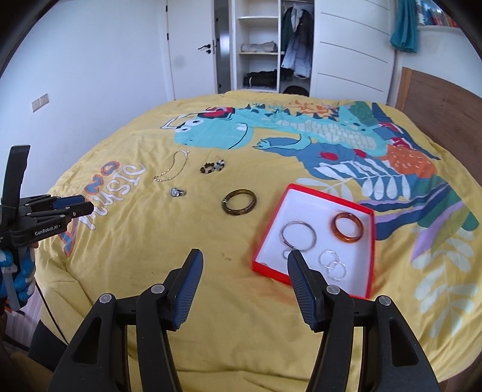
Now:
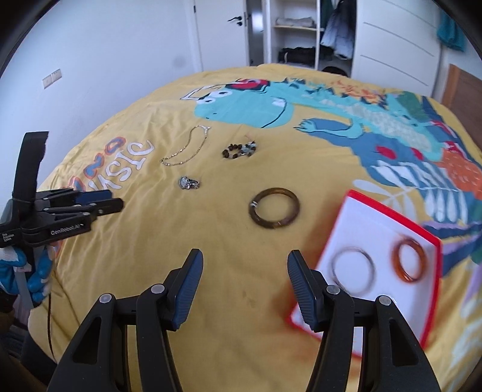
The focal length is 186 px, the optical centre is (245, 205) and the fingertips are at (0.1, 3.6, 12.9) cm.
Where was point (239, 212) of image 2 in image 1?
[215, 207]
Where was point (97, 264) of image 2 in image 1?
[111, 253]
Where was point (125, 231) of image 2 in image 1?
[133, 228]
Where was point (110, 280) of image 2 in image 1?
[124, 262]
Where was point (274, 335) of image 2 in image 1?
[246, 279]
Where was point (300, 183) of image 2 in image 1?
[256, 185]
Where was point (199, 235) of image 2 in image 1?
[189, 224]
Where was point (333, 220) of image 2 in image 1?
[279, 205]
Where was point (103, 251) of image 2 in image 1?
[116, 243]
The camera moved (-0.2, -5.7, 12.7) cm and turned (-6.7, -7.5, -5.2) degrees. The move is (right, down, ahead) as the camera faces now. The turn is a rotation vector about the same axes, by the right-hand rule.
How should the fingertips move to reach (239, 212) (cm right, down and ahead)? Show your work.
Same point in image 1: (215, 207)
Lens distortion: small
Without the rotation = (215, 207) rotated by (6.7, 7.5, 5.2) degrees = (240, 184)
Shift in y = 184 - 212 = -28 px
Pixels from centre = 184 - 205 = -21 px
Depth = (focal length * move down - pixels from centre * move ahead) / shift = (186 * (-5.7) - (-21) * 12.7) / (-28) = (-1060.2 - (-266.7)) / (-28) = -793.5 / (-28) = 28.3 cm
Right of the camera = (x - centre x) * depth / focal length = (239 - 245) * 28.3 / 186 = -0.9 cm
Down from the camera = (y - centre y) * depth / focal length = (212 - 205) * 28.3 / 186 = 1.1 cm
From the fingertips = (right, down, depth) - fingertips = (-0.9, 1.1, 28.3) - (0.1, 3.6, 12.9) = (-1.0, -2.5, 15.4) cm
If I closed now, would that point be between the fingertips? no
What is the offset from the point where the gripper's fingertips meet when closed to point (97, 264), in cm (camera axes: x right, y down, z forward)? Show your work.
Same point in image 1: (111, 253)
Lens distortion: too large to triangulate
Depth by eye ~ 22.0 cm
Right of the camera ~ -24.2 cm
Down from the camera ~ 9.6 cm
From the fingertips = (right, down, depth) - fingertips = (-24.2, 9.6, 22.0) - (0.1, 3.6, 12.9) = (-24.3, 6.0, 9.1) cm
If I closed now, would that point be between the fingertips? no
